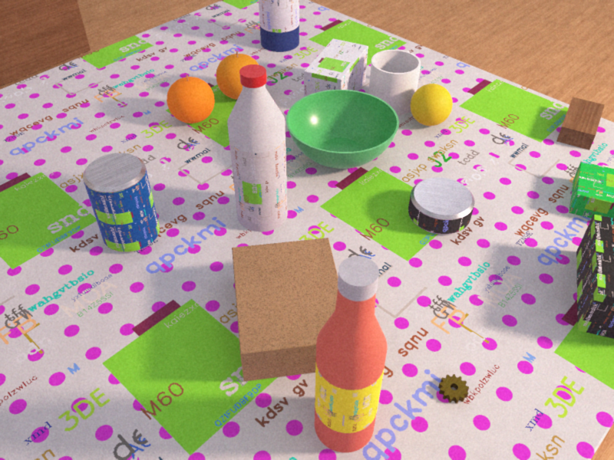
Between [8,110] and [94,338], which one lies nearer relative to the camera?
[94,338]

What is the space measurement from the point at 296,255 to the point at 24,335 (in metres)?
0.322

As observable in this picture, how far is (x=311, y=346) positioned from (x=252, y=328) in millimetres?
65

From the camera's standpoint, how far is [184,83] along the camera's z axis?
0.940 m

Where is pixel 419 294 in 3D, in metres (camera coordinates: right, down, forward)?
(0.136, 0.078, 0.726)

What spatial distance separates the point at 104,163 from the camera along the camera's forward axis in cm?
72.9

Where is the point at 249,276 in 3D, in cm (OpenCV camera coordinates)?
(-6.4, 5.2, 67.6)

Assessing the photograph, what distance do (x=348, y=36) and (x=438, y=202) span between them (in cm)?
54.8

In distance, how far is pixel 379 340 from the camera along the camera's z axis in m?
0.488

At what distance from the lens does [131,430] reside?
1.964 feet

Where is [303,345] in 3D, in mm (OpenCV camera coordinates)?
(-4, 117, 609)

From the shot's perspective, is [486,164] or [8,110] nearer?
[486,164]

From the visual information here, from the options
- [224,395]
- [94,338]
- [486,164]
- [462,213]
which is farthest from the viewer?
[486,164]

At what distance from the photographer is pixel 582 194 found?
2.643ft

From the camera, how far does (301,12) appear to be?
1.281 metres

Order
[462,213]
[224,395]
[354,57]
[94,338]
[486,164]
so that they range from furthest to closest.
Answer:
[354,57]
[486,164]
[462,213]
[94,338]
[224,395]

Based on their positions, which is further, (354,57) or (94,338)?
(354,57)

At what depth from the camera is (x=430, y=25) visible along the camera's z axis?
262.7cm

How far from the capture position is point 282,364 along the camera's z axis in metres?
0.626

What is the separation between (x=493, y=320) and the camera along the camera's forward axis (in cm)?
69.8

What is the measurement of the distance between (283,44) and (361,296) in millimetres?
818

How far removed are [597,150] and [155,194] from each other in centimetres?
67.7

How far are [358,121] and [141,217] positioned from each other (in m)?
0.388
